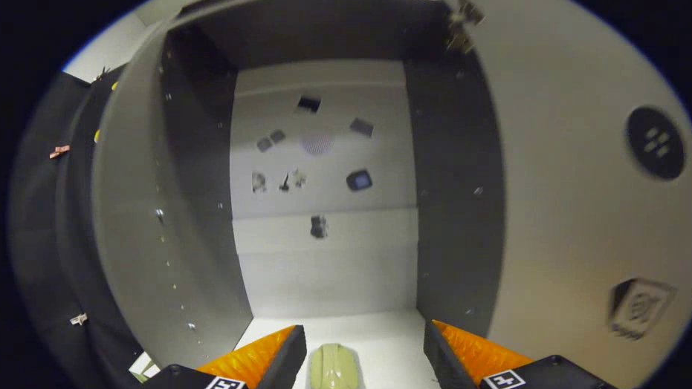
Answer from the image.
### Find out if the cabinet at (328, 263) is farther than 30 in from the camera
nope

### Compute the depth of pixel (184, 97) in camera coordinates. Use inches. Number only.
10.5

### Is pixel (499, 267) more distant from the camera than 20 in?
nope

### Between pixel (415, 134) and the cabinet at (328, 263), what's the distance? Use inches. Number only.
12.9

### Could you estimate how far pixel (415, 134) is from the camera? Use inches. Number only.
17.4

